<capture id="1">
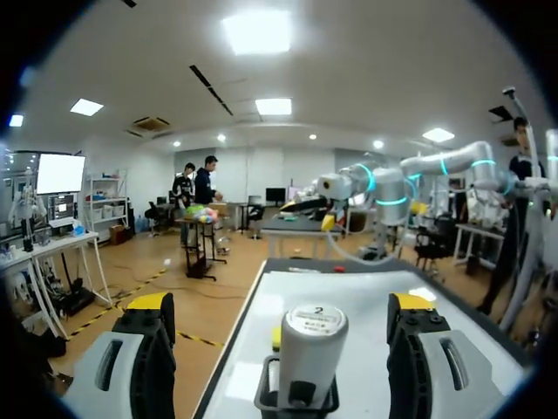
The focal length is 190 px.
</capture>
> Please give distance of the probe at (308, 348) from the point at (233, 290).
2.05 metres
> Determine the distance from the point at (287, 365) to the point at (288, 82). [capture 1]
2.82 metres
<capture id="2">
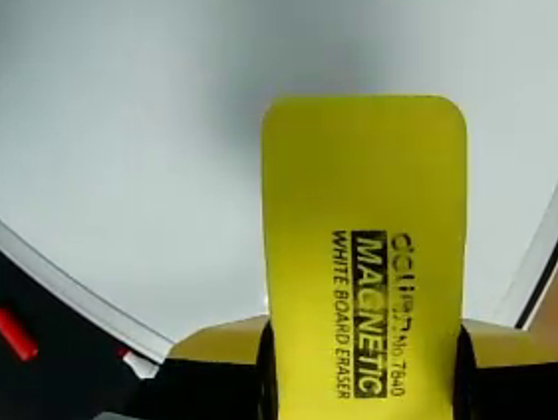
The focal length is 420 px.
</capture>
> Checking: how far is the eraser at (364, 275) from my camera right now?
0.09 metres
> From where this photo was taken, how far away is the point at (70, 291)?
0.23 metres
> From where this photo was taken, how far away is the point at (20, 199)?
0.23 metres
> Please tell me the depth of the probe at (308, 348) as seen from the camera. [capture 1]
0.09 metres
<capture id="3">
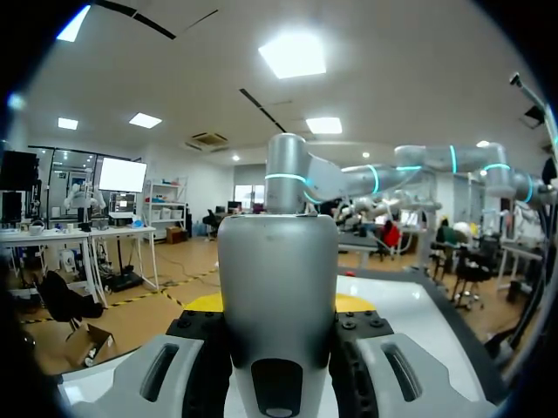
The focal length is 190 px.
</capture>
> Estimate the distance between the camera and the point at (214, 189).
5.44 metres
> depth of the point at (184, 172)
4.58 metres
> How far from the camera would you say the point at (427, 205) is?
1.56 metres
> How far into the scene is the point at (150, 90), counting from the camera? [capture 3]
1.68 metres
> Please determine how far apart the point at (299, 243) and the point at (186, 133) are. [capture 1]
3.63 metres
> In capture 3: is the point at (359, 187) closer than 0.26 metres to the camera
no
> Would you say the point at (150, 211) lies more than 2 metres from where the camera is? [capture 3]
yes
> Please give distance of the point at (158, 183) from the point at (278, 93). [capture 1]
4.17 metres
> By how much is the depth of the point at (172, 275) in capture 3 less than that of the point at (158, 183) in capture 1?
2.23 metres
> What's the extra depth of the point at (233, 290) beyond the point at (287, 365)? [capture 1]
1.81 metres
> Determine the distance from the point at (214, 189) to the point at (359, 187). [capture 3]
5.55 metres
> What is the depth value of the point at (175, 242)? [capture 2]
0.23 metres
